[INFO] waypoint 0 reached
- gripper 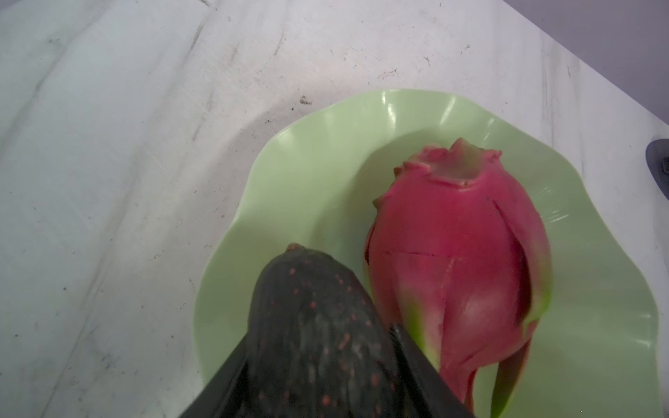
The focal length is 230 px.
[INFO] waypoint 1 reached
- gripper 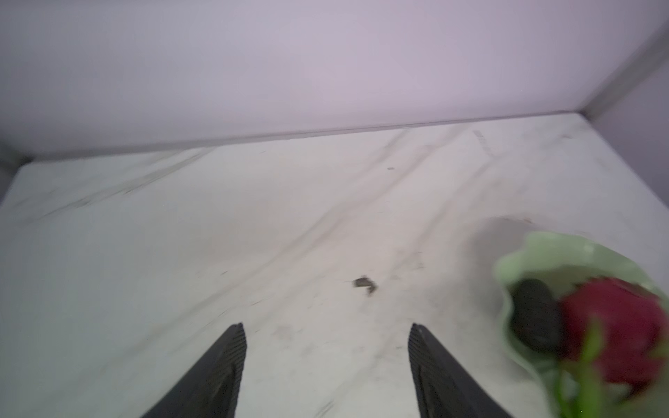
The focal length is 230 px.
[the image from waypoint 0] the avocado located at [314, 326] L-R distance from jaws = left 0.4 centimeters
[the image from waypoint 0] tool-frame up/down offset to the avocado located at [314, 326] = up 3.2 centimeters
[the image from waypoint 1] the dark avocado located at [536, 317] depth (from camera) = 26.7 centimeters
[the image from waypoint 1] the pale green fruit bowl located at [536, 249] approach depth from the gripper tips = 19.3 centimeters
